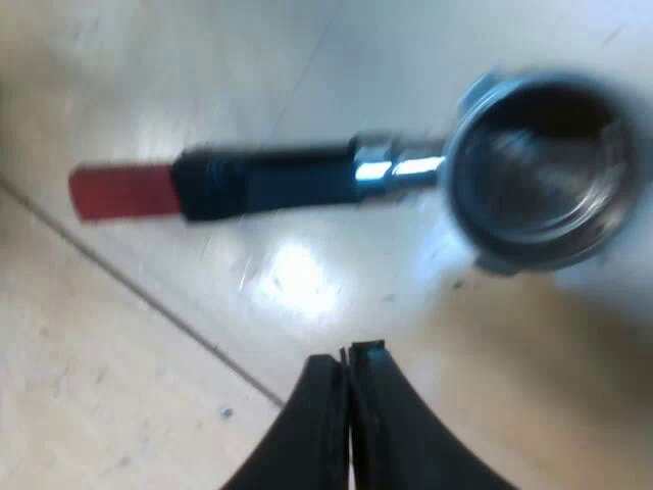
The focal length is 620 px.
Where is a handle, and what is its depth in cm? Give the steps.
Pixel: (220, 184)
Endpoints: (306, 148), (311, 205)
Size in the image = √((311 - 306)² + (205 - 148)²) = 57 px
Physical size ≈ 2.2 cm
Depth = focal length × physical size / size in the image = 620 × 2.2 / 57 = 23.9 cm
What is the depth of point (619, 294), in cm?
22.6
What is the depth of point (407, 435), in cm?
8.0
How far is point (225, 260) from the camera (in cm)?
26.3
